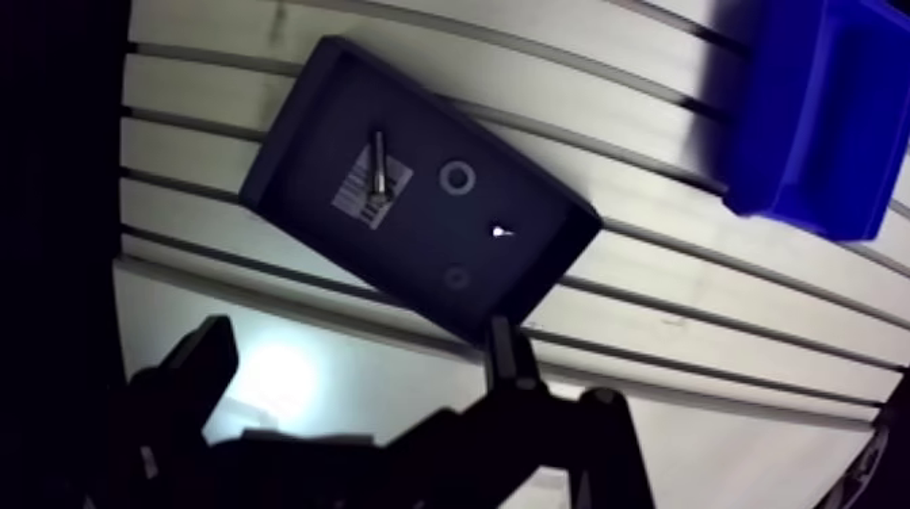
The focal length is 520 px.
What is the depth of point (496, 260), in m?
0.36
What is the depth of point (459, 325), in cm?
37.5
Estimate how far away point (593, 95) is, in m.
0.31
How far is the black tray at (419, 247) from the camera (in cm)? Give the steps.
Physical size ≈ 20.9 cm
Edge pixels: (280, 112), (552, 284)
Size in the image = √((552 − 280)² + (284 − 112)²) = 322 px
Depth = focal length × physical size ÷ size in the image = 520 × 20.9 ÷ 322 = 33.8 cm
